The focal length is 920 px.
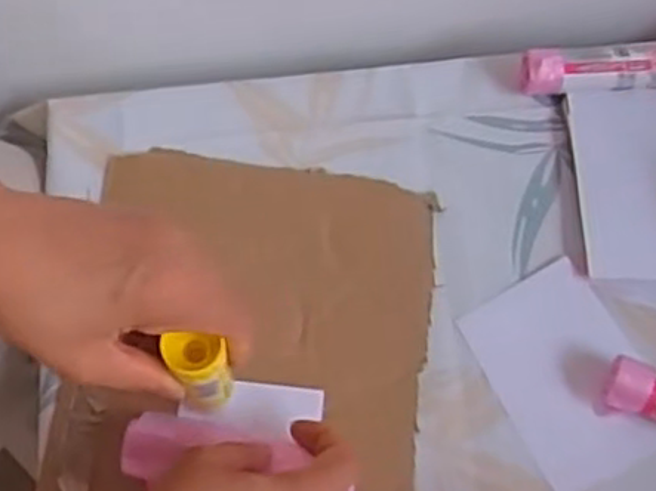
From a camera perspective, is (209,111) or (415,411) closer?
(415,411)

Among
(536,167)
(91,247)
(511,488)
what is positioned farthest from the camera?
(536,167)

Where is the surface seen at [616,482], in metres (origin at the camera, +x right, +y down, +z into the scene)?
(0.155, 0.128, 0.509)

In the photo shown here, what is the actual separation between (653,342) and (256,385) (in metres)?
0.226

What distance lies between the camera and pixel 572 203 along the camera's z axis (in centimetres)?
56.9

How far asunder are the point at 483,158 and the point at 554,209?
0.172ft

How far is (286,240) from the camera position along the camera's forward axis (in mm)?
540

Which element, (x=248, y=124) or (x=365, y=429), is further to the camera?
(x=248, y=124)

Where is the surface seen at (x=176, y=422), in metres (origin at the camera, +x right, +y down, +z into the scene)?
(-0.081, 0.095, 0.491)

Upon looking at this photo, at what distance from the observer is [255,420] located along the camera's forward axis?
0.503 meters

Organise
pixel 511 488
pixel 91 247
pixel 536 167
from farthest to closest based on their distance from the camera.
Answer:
pixel 536 167 → pixel 511 488 → pixel 91 247

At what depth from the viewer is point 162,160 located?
56.2cm

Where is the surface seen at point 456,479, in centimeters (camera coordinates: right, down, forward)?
(6.9, 12.7, 50.7)

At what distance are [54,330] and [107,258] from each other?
37 millimetres

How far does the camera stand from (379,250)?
21.50 inches

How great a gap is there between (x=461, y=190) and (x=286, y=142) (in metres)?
0.112

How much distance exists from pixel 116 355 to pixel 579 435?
263 millimetres

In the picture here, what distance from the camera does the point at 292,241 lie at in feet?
1.774

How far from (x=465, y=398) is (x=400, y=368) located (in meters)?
0.039

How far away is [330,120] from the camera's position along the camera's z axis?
0.582 metres

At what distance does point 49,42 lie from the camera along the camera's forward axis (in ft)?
1.921

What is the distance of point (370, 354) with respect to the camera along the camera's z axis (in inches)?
20.77
